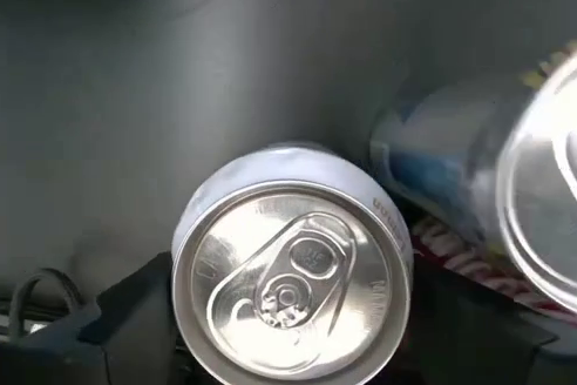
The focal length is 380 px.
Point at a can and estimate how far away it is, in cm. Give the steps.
Location: (291, 248)
Endpoints: (172, 275), (411, 275)
Size in the image = 411 - 172 = 239 px
True size: about 5.3 cm
Depth = focal length * true size / size in the image = 380 * 5.3 / 239 = 8.4 cm
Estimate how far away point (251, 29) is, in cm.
19.2
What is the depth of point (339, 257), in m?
0.084
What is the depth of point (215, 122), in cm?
20.5
